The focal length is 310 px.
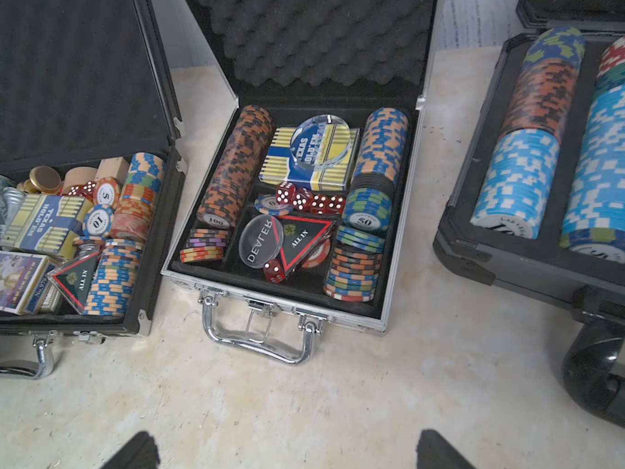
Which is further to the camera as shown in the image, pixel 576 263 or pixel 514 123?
pixel 514 123

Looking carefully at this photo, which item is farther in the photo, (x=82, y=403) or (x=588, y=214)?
(x=82, y=403)

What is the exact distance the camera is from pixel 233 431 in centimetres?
22.9

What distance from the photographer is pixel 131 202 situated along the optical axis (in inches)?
11.78

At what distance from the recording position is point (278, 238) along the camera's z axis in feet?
0.907

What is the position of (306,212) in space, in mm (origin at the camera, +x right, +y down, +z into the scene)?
(-7, -18, 292)

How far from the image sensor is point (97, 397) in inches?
10.18

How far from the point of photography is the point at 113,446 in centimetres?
23.7

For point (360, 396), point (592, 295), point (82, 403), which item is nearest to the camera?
point (592, 295)

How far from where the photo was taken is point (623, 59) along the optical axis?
245mm

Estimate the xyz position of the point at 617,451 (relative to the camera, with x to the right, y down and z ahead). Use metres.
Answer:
(0.186, 0.124, 0.193)

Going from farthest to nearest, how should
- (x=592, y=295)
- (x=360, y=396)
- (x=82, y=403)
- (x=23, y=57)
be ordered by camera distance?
(x=23, y=57)
(x=82, y=403)
(x=360, y=396)
(x=592, y=295)

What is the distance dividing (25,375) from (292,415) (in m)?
0.276

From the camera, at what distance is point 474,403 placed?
21.5cm

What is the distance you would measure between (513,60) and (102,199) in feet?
1.338

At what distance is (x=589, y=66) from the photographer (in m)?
0.266

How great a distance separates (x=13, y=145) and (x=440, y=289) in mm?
481

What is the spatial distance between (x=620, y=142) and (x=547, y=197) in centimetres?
5.0

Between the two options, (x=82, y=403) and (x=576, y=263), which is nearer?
(x=576, y=263)

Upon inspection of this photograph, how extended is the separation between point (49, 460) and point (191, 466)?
0.141 m

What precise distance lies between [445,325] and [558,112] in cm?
16.1

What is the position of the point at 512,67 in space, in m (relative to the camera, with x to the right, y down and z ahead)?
(0.165, -0.129, 0.281)

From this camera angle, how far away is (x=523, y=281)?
0.220 meters
